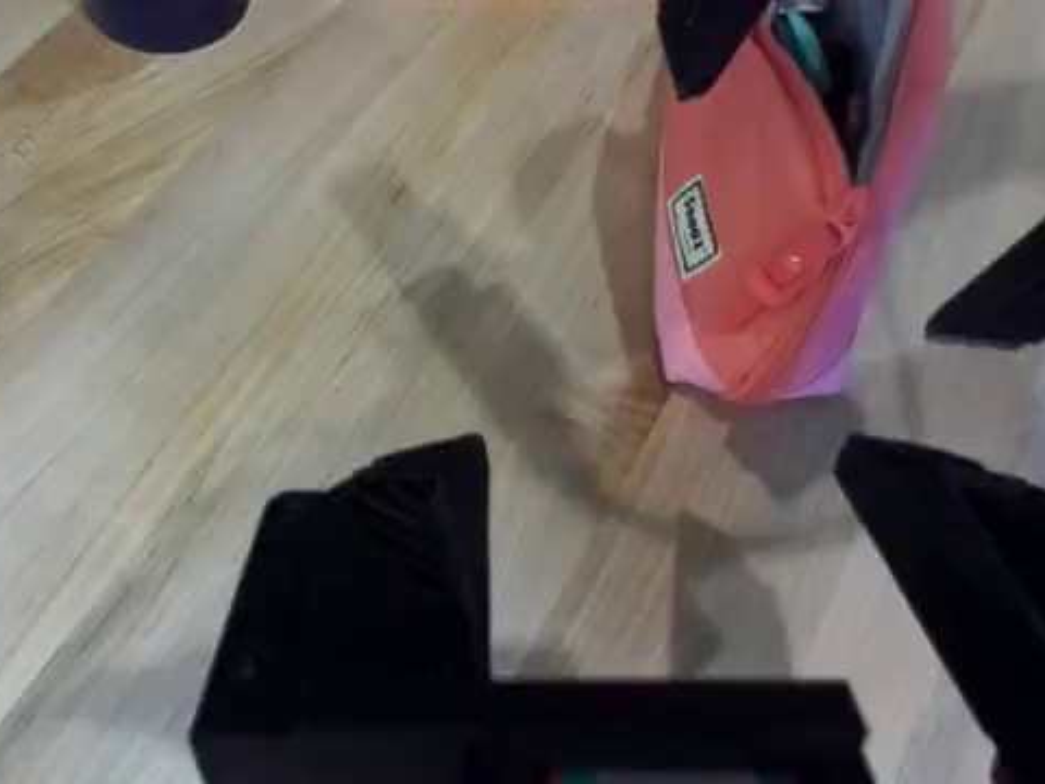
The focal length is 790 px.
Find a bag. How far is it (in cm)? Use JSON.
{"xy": [767, 249], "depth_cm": 27.3}
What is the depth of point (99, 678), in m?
0.27
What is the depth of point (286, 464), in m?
0.30
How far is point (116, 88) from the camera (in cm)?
35.0
